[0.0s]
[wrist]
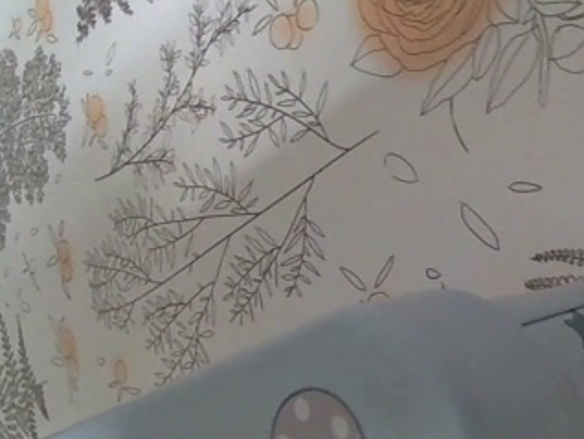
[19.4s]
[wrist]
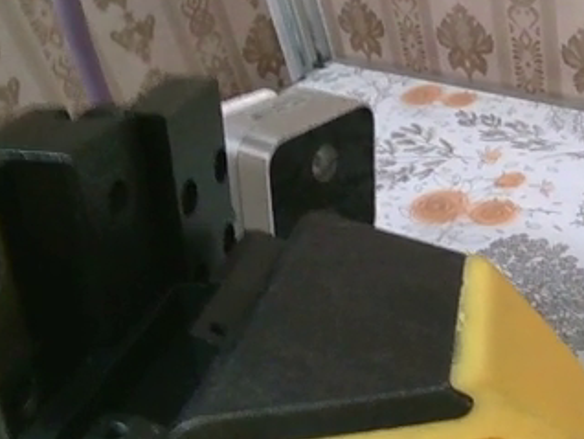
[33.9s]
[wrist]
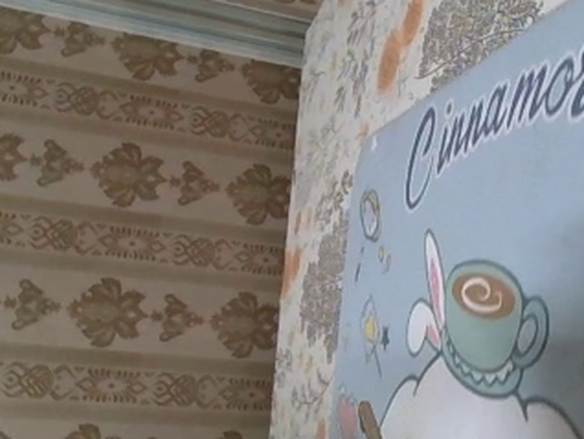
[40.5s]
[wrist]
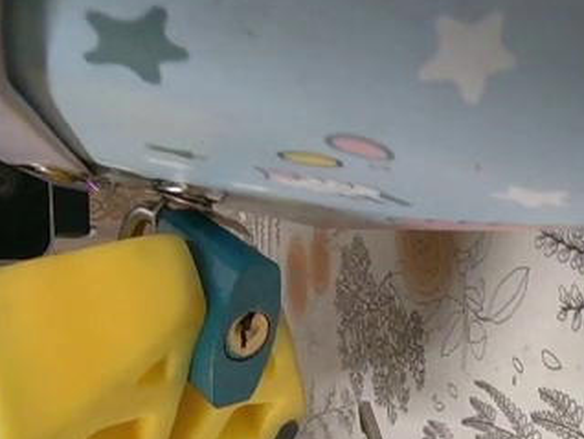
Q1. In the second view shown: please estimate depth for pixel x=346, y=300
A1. 10.9 centimetres

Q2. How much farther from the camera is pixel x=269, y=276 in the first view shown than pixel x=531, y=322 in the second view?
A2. 8.9 centimetres

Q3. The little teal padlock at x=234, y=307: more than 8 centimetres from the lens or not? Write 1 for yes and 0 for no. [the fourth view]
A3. 1

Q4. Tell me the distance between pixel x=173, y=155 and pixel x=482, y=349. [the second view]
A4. 5.7 centimetres

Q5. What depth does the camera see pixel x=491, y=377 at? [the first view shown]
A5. 6.5 centimetres

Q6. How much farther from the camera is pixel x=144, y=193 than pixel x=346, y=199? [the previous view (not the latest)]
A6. 26.0 centimetres

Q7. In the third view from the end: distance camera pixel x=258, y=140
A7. 16.6 centimetres

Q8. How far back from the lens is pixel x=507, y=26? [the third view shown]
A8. 29.3 centimetres

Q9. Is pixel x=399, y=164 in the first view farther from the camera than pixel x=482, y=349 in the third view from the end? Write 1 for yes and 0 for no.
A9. 1

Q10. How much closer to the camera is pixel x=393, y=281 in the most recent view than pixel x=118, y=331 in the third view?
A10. 51.4 centimetres

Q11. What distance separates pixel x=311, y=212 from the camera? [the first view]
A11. 18.5 centimetres

